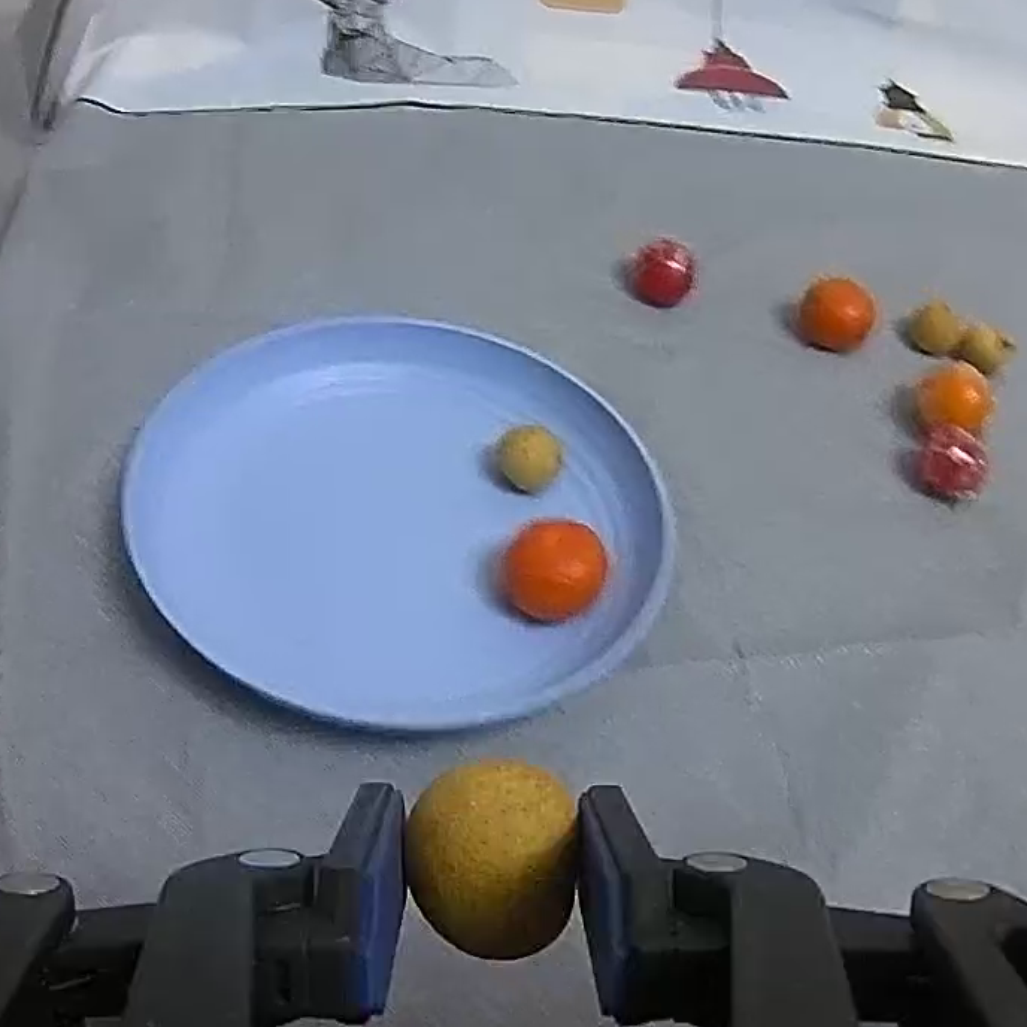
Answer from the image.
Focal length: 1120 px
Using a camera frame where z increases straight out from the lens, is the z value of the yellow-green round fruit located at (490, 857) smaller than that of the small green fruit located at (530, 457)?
yes

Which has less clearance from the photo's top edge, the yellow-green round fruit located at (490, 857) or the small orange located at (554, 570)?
the small orange

